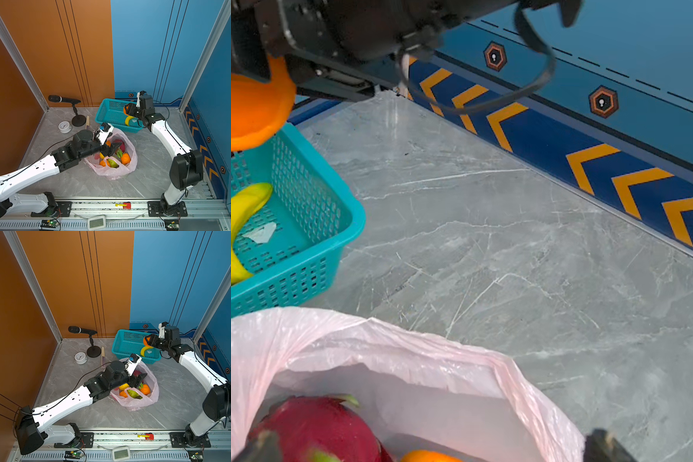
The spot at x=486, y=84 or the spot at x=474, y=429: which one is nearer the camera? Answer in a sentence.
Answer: Of the spot at x=486, y=84 and the spot at x=474, y=429, nearest the camera position is the spot at x=474, y=429.
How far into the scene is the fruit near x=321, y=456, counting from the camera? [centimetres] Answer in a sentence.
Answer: The distance from the camera to the fruit near x=321, y=456 is 26.3 cm.
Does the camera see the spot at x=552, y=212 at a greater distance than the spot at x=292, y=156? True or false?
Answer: true
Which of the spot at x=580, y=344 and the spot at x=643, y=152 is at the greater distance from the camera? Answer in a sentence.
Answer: Between the spot at x=580, y=344 and the spot at x=643, y=152, the object deeper in the scene is the spot at x=643, y=152.
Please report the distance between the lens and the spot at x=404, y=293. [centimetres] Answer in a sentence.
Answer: The camera is separated from the spot at x=404, y=293 by 46.8 cm.
